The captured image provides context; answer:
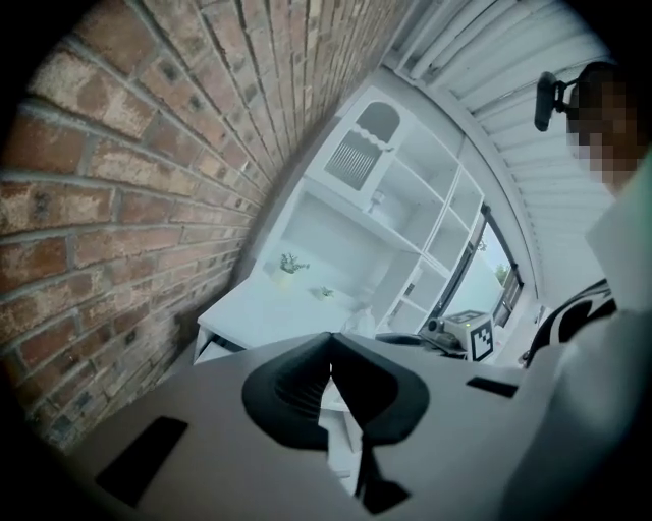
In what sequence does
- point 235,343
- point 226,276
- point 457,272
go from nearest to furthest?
point 235,343 < point 226,276 < point 457,272

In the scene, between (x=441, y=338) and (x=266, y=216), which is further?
(x=266, y=216)

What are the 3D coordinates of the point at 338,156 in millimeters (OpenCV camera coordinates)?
(47, -451, 588)

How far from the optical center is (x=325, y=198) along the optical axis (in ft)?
2.533

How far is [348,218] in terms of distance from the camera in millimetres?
913

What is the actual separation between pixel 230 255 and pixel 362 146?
0.779 meters

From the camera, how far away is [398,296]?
753 millimetres

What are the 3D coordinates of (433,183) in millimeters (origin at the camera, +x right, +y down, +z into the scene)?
(701, -513, 843)

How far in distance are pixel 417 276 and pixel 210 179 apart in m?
1.227

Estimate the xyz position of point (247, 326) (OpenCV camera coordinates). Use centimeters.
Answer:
(-22.6, 18.4, 38.3)

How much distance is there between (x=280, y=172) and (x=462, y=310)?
2.543 metres

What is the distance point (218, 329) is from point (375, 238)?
92.0cm

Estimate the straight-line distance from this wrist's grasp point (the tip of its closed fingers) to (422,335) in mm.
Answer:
199

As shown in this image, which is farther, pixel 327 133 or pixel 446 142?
pixel 446 142

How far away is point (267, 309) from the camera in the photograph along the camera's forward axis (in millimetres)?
512

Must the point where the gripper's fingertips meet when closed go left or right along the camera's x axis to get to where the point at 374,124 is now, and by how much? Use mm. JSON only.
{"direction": "right", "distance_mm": 210}

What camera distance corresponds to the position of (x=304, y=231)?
0.893m

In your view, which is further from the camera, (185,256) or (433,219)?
(433,219)

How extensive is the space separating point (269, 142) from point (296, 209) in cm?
45.1

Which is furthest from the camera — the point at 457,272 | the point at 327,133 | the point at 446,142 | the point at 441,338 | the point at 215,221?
the point at 457,272

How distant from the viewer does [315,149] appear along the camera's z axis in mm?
845

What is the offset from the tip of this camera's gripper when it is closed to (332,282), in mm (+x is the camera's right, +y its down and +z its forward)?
(22, 87, 869)

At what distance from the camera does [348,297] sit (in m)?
0.957

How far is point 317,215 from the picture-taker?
0.884 meters

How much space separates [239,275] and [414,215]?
47.21 inches

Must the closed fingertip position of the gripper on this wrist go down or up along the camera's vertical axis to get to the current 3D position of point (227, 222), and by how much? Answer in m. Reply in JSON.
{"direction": "up", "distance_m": 0.186}

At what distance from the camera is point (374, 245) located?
969mm
